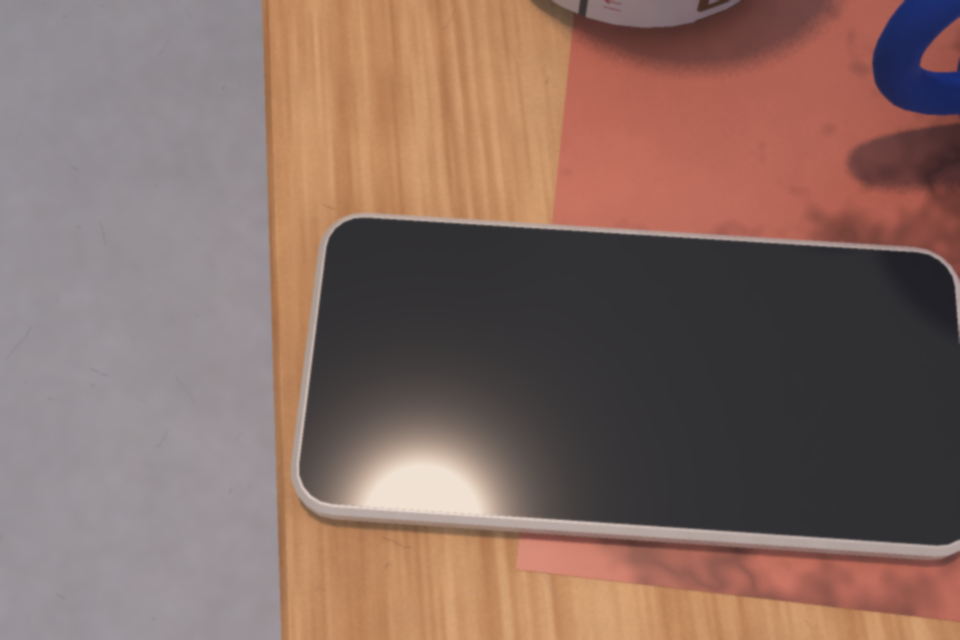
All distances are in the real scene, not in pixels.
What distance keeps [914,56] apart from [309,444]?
0.15m

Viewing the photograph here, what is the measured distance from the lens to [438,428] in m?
0.26

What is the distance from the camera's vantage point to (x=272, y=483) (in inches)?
38.59

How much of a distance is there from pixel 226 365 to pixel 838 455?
81.6 centimetres

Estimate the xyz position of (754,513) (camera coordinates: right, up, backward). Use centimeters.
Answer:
(5.9, -4.2, -25.2)

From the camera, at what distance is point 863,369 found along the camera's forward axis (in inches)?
10.39

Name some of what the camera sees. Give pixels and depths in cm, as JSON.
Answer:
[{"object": "phone", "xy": [633, 386], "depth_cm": 26.2}]

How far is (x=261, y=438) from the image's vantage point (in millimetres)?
994

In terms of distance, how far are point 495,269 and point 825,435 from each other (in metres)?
0.08

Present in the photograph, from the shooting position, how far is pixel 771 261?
0.896 ft

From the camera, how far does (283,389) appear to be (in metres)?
0.27

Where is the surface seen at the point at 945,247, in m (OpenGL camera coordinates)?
(0.112, 0.017, -0.283)

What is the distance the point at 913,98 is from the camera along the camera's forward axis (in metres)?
0.26

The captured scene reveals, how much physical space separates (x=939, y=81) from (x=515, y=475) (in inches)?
5.18

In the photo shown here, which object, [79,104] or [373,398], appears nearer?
[373,398]

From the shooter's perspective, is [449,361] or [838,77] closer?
[449,361]

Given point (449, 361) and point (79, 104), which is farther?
point (79, 104)

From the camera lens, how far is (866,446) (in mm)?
258
